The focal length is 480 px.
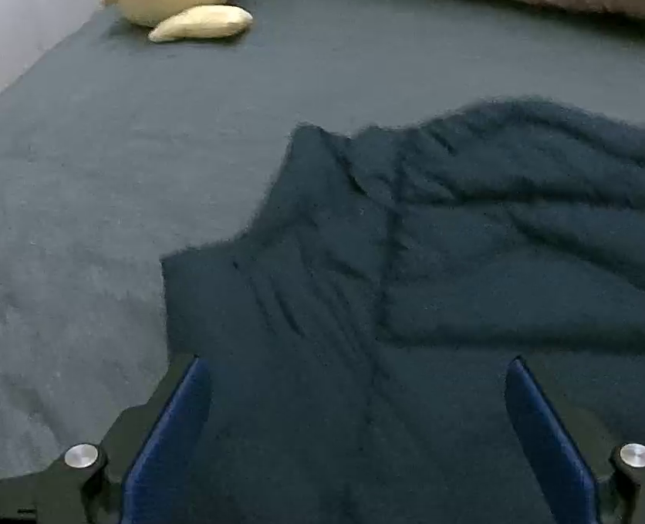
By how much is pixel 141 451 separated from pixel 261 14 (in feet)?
1.794

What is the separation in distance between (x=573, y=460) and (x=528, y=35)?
22.68 inches

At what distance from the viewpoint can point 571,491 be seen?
0.069m

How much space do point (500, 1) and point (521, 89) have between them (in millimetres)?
292

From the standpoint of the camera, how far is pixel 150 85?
40.1cm

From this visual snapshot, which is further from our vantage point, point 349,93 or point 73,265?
point 349,93

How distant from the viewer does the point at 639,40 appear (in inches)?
21.20

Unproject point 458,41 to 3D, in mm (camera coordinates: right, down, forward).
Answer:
(151, -248, 472)

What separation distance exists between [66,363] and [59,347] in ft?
0.040

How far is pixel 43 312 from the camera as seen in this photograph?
0.242 meters

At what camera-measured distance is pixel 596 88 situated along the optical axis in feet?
1.378

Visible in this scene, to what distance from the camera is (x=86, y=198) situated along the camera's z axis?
0.993ft

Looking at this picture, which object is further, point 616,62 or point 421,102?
point 616,62

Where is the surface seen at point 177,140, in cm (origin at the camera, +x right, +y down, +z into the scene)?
(-11.2, -9.2, 34.2)

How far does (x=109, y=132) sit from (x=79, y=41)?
259 millimetres

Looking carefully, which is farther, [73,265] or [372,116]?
[372,116]

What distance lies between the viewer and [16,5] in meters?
1.040

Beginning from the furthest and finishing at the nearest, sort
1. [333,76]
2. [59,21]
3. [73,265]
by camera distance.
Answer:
1. [59,21]
2. [333,76]
3. [73,265]

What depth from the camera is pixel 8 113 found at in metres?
0.386

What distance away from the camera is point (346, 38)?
465mm

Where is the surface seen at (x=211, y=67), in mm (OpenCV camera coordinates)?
(-111, -187, 420)

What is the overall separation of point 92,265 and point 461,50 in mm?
416

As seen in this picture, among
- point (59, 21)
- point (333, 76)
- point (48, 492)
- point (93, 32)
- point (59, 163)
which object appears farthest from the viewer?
point (59, 21)
